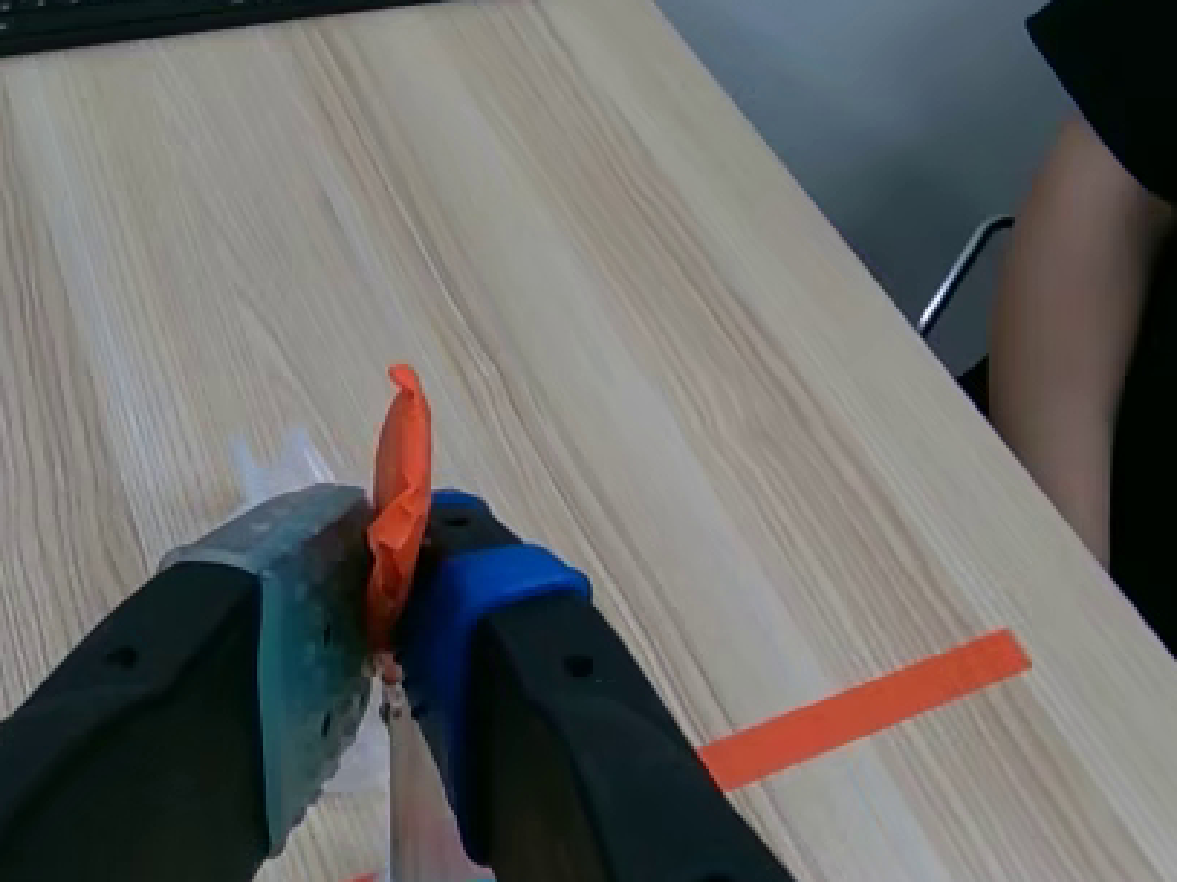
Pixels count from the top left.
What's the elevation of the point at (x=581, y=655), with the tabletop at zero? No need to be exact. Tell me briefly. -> It's 34 cm up.
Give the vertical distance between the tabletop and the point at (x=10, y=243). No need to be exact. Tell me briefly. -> It's 0 cm up.
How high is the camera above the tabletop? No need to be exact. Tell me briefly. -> The camera is at 42 cm.
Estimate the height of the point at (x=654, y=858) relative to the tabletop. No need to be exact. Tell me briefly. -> Its height is 35 cm.
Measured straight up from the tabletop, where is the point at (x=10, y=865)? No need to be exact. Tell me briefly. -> Its height is 35 cm.
